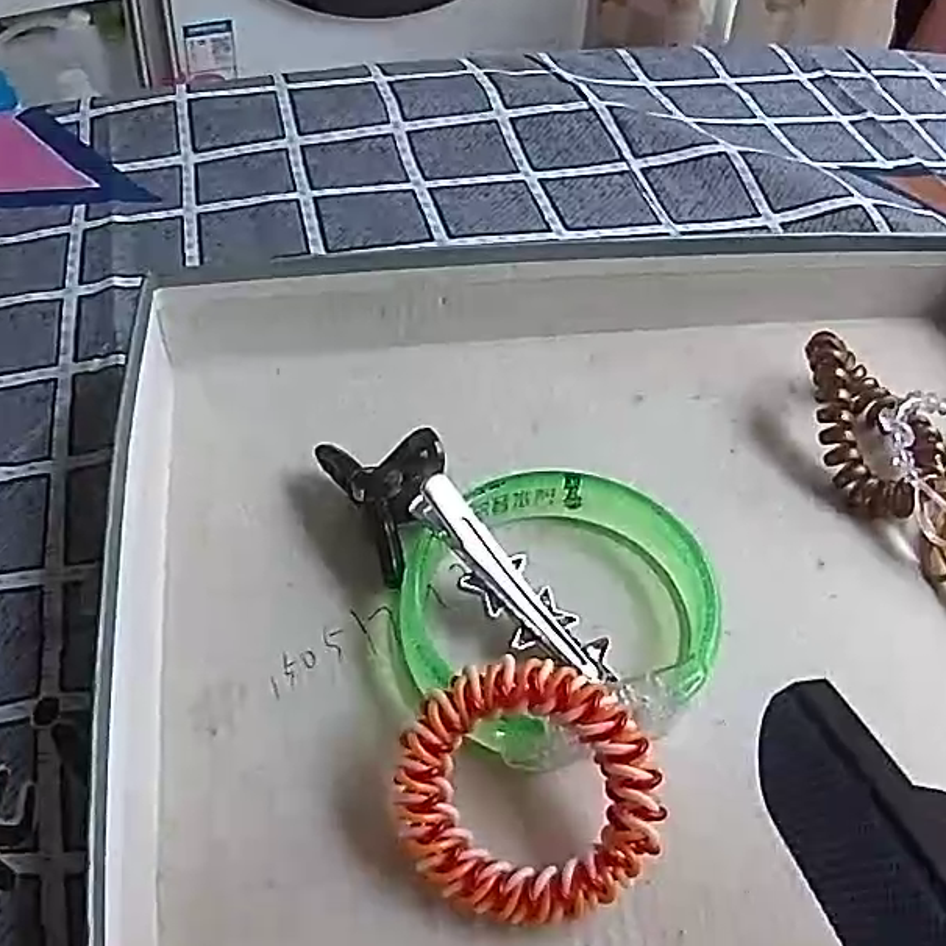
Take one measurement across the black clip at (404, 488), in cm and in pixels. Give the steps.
Real size ≈ 2.3 cm
Edges: (362, 513), (444, 465)
Size in pixels = √((444 - 362)² + (513 - 465)²) = 95 px
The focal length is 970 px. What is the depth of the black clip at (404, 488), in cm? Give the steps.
Distance = focal length × real size / size in pixels = 970 × 2.3 / 95 = 23.5 cm
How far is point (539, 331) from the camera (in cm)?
28.9
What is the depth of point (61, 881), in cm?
17.9
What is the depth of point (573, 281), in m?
0.280
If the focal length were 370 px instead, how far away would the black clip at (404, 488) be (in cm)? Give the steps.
Distance = focal length × real size / size in pixels = 370 × 2.3 / 95 = 9.0 cm
